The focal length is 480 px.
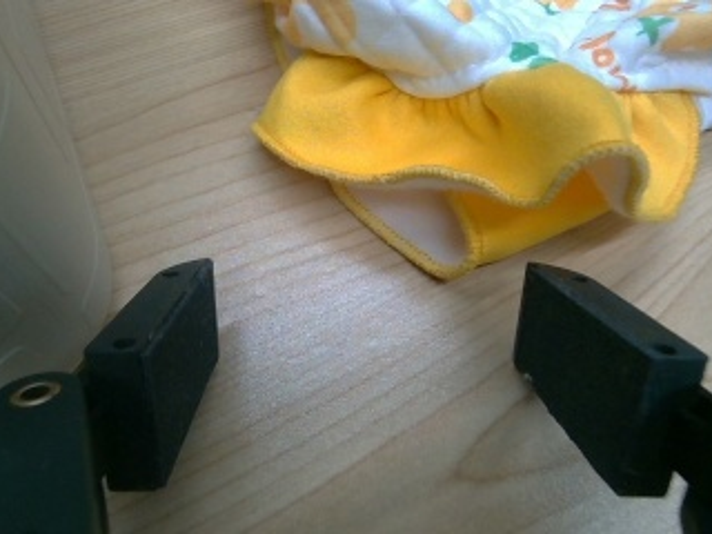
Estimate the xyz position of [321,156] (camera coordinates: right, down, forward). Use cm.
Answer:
(-0.8, -2.6, 11.5)

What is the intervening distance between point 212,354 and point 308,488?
33 mm

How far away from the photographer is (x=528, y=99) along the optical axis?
99 millimetres

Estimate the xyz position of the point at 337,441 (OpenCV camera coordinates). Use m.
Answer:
(-0.004, 0.035, 0.098)

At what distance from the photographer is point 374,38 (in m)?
0.111

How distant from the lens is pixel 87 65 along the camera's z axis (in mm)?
146

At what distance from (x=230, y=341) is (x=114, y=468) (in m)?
0.043

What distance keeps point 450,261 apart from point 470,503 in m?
0.051

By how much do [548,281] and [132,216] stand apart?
9.8cm

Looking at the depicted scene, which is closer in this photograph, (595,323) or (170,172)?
(595,323)

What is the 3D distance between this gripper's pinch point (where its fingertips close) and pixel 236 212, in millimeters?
40

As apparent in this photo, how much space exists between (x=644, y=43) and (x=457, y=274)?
0.072m

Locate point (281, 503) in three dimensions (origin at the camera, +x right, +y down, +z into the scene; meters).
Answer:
(-0.014, 0.045, 0.091)

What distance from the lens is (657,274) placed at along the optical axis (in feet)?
0.399

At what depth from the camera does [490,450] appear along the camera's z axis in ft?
0.326

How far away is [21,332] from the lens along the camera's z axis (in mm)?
78

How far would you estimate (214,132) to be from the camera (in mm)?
135

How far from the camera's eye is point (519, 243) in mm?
112

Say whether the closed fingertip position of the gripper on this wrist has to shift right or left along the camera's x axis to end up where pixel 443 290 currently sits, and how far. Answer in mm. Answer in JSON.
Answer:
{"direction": "right", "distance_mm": 19}

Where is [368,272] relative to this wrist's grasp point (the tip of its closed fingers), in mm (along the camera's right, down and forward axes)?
(2, -6, 3)

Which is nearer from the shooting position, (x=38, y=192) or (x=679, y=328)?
(x=38, y=192)

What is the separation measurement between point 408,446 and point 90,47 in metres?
0.154

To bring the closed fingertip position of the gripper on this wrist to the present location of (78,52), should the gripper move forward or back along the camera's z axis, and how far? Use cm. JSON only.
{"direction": "forward", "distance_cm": 3.5}

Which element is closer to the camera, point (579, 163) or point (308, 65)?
point (579, 163)

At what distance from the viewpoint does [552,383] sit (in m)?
0.084

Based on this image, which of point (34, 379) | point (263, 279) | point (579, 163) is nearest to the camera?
point (34, 379)

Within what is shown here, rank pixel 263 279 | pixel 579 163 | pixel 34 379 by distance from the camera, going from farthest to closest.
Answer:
pixel 263 279
pixel 579 163
pixel 34 379
